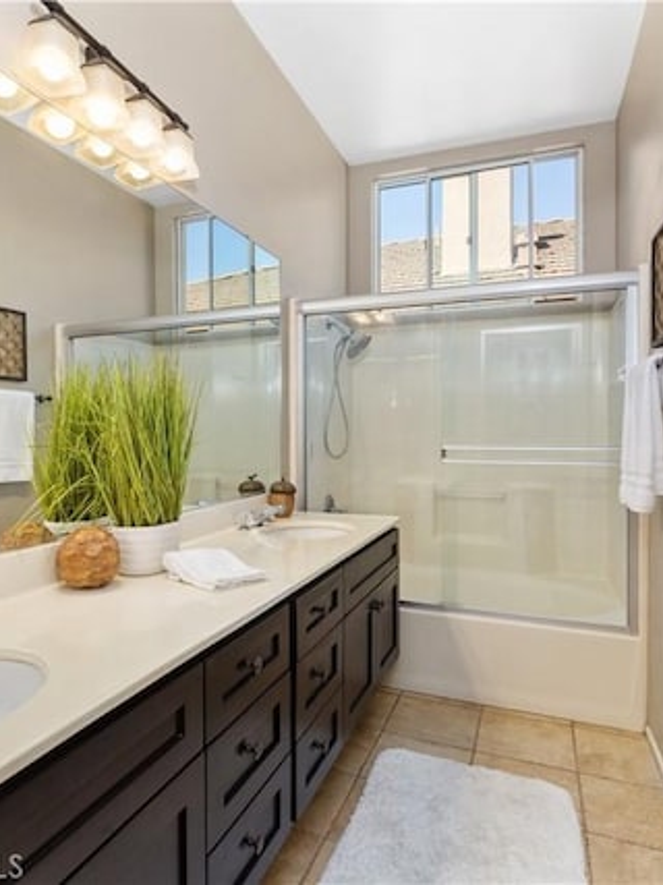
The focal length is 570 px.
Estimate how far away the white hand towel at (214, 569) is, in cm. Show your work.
Endpoints: (163, 566), (263, 571)
Real size ≈ 26.9 cm
Size in pixels = √((263 − 163)² + (571 − 566)²) = 100 px
Distance = focal length × real size ÷ size in pixels = 570 × 26.9 ÷ 100 = 153.3 cm
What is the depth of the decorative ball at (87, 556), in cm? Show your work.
Endpoints: (87, 523), (87, 590)
Real size ≈ 16.6 cm
Size in pixels = 590 − 523 = 67 px
Distance = focal length × real size ÷ size in pixels = 570 × 16.6 ÷ 67 = 141.2 cm
